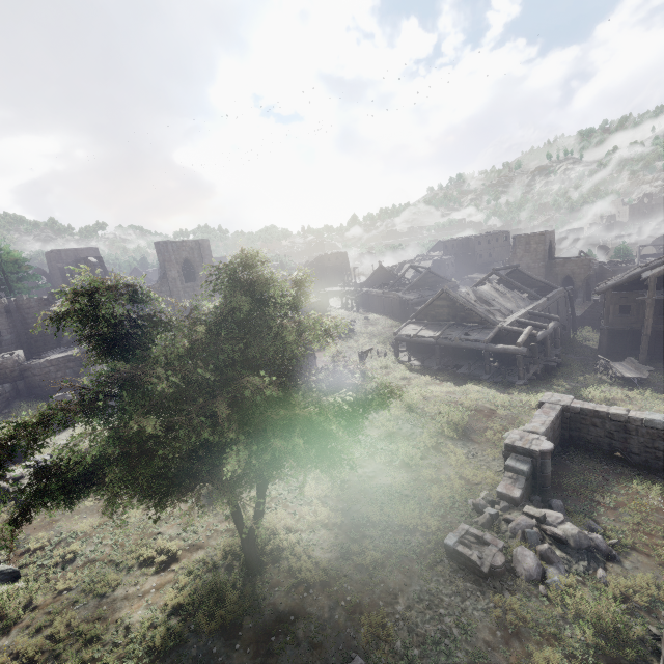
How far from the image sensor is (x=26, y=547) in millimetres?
11805

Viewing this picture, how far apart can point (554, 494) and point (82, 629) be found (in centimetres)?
1640

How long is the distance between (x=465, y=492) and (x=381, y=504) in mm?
3593

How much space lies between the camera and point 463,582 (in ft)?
32.2

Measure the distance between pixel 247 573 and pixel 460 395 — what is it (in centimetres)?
1664

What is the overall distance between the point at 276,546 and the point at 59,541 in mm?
8135

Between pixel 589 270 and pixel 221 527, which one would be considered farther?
pixel 589 270

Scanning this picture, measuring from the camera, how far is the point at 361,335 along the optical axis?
39.1 meters

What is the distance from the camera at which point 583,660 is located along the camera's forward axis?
7.88 meters

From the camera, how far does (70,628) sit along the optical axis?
9.05 meters

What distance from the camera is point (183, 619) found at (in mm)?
9141

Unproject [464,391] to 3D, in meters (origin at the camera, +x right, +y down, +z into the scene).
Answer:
(9.18, 4.14, 23.03)

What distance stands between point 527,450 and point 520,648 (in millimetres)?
6867

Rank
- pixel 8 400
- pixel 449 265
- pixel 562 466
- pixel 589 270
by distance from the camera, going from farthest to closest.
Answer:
pixel 449 265
pixel 589 270
pixel 8 400
pixel 562 466

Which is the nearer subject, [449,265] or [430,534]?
[430,534]

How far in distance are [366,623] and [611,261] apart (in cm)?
8877

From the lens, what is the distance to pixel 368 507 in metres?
13.2

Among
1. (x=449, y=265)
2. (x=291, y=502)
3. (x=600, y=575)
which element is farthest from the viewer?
(x=449, y=265)

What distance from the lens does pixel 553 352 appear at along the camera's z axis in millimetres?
27141

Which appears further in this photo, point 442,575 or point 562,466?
point 562,466

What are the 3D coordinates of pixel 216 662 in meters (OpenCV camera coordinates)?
(-2.80, 7.99, 8.03)

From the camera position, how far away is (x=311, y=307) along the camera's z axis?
1678 inches

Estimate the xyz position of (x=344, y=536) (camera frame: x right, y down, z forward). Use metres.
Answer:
(0.46, 7.32, 11.86)
